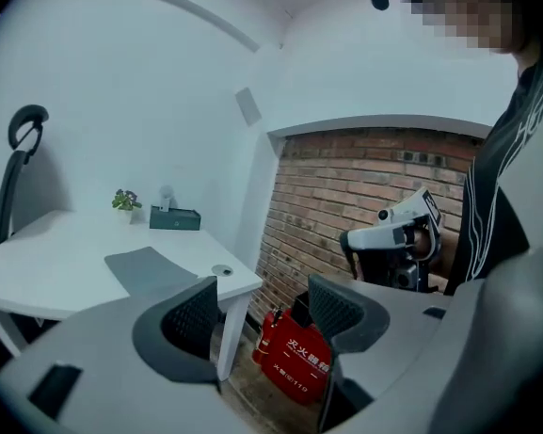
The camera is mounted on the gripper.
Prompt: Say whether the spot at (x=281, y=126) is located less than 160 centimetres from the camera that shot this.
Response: yes

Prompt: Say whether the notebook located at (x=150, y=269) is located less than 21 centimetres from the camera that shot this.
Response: no

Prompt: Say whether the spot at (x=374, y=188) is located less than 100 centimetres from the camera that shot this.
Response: yes

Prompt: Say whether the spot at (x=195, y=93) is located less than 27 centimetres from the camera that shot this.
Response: no

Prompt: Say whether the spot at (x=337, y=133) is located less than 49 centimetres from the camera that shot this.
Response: no

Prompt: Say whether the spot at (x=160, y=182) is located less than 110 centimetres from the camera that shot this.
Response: yes

